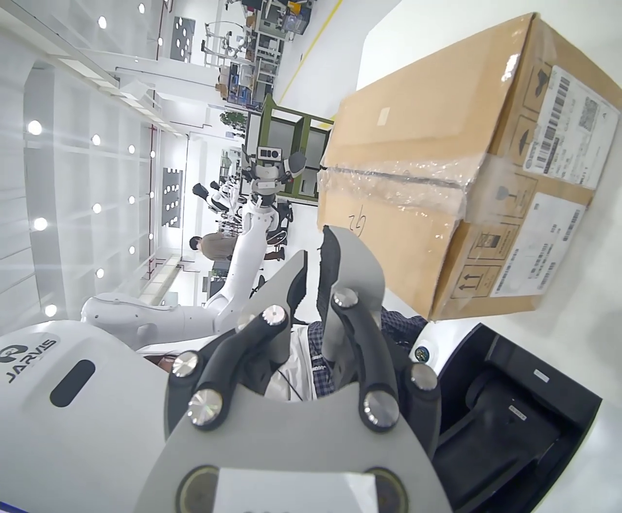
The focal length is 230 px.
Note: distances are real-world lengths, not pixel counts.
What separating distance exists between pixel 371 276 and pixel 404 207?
0.167 metres

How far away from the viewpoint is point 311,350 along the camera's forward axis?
912 mm

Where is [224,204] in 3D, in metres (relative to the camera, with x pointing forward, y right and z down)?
(3.327, -1.094, -0.574)

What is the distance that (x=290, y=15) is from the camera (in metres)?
3.355

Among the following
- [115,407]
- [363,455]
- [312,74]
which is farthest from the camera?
[312,74]

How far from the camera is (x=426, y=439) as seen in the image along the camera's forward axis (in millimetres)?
55

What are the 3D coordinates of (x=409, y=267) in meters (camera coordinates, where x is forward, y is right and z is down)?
(0.226, 0.108, 0.023)

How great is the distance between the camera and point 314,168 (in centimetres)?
205.2

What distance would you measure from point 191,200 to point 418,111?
6.867 m

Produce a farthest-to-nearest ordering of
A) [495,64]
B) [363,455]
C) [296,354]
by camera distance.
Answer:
[296,354] → [495,64] → [363,455]

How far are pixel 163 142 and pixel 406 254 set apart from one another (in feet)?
24.537

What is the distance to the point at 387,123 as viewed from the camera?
0.272m

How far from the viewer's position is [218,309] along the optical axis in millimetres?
593

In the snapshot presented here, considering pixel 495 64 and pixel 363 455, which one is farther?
pixel 495 64

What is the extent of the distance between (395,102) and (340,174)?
133 mm

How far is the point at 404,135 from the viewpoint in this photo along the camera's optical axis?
0.797ft

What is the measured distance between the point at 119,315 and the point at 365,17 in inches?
105.20

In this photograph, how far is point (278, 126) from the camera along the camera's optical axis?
184.0 cm

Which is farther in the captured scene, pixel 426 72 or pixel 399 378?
pixel 426 72

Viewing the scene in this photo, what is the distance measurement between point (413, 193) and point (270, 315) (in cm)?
20.2

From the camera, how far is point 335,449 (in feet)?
0.168

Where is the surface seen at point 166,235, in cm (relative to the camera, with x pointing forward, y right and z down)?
(647.3, -376.5, -25.0)
